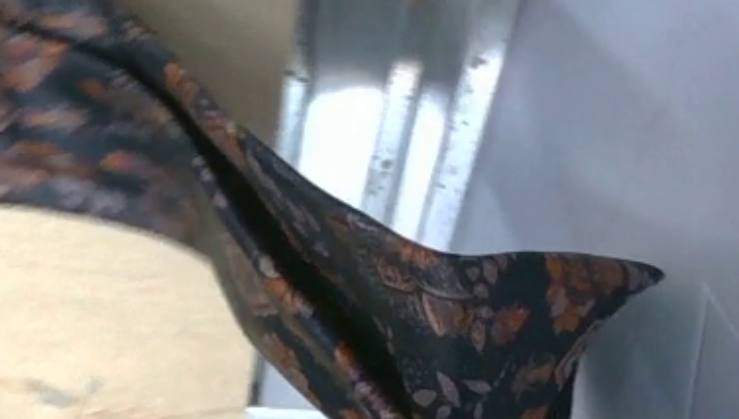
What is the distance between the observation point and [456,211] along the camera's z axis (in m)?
0.26

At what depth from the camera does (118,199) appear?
0.651 feet

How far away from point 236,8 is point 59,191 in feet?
0.19

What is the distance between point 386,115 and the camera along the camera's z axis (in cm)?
23.2

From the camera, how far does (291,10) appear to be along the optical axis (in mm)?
199

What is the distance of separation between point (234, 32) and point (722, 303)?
0.12 metres

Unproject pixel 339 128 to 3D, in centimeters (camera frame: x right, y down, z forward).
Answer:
(-0.7, -2.1, 22.9)

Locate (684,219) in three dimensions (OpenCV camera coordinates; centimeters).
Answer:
(6.2, 0.2, 16.2)

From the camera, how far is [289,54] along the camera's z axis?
0.21 meters

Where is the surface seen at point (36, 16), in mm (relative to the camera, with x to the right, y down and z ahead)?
(-69, -40, 187)

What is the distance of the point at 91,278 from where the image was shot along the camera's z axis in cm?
23.3

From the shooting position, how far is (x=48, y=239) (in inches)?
8.88

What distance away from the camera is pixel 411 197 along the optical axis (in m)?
0.25

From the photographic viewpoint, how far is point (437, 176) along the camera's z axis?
0.25 meters
